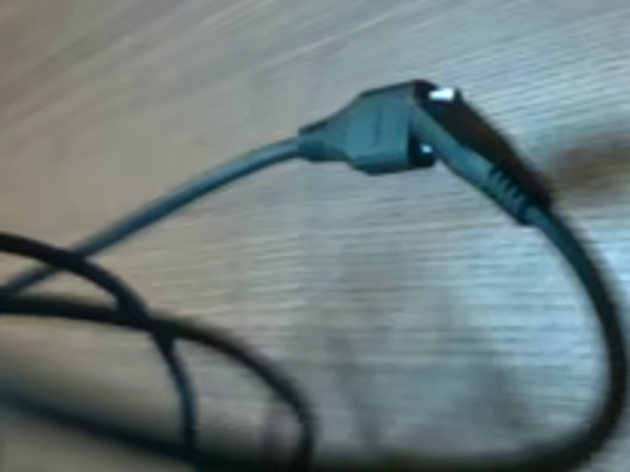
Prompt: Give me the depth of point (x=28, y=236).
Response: 50.7 centimeters

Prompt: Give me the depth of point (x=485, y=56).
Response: 27.0 centimeters

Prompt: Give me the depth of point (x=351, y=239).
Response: 30.6 centimeters

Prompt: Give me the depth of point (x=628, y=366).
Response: 22.2 centimeters

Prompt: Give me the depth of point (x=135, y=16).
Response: 44.7 centimeters

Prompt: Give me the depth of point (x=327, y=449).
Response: 30.1 centimeters

